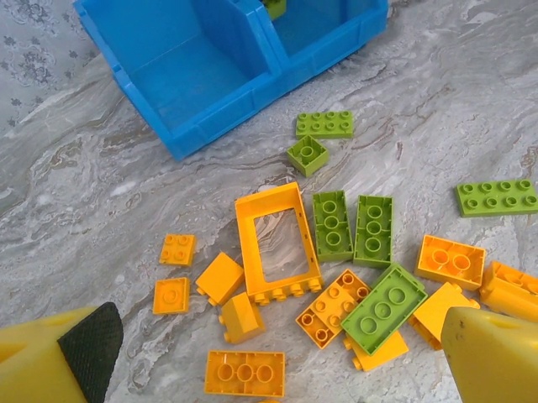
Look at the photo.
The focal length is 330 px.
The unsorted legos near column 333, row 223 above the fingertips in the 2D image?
Yes.
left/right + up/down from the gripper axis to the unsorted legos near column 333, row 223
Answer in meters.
Go 0.053 meters right and 0.082 meters down.
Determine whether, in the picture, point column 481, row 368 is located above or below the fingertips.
Point column 481, row 368 appears below the fingertips in the picture.
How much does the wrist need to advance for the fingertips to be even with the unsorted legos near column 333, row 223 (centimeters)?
Looks like 20.7 centimeters.
